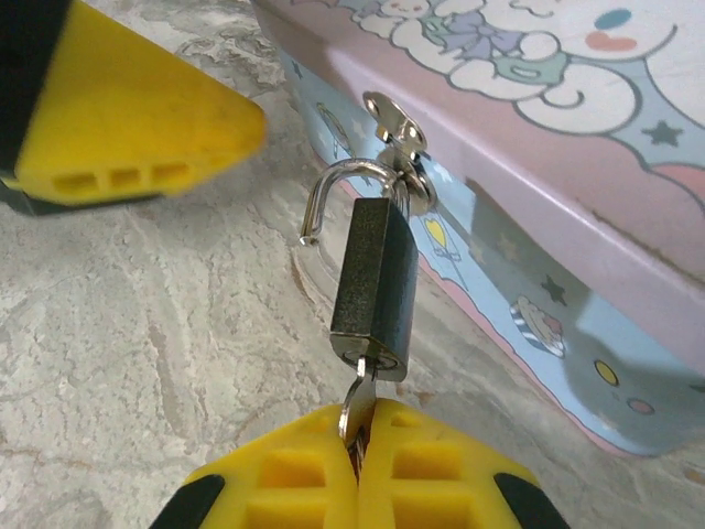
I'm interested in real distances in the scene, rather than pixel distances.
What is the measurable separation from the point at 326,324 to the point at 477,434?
0.059 m

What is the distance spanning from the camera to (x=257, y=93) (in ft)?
0.781

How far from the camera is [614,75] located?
79mm

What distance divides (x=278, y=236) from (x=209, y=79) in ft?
0.216

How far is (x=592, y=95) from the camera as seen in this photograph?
0.253ft

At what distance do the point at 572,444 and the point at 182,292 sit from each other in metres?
0.141

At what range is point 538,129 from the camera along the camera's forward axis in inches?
2.93

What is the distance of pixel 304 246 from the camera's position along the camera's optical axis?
0.169m

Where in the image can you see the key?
[358,407]

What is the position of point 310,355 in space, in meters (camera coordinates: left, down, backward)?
(0.015, 0.030, -0.142)

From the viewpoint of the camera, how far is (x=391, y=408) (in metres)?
0.086

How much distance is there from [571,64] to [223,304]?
13.1 cm

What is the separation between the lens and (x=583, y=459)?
0.110m

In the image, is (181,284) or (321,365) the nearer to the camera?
(321,365)

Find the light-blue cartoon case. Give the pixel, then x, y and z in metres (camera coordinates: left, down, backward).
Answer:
[518,66], at (-0.033, -0.040, -0.086)

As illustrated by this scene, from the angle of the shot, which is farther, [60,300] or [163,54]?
[60,300]

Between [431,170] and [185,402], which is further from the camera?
[185,402]

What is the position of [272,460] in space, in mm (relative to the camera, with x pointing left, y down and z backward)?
(13, 32, -71)

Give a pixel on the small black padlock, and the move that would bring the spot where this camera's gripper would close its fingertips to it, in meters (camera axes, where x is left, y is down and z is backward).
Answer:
[375, 277], offset (-0.003, -0.033, 0.016)

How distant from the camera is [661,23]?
8.3cm
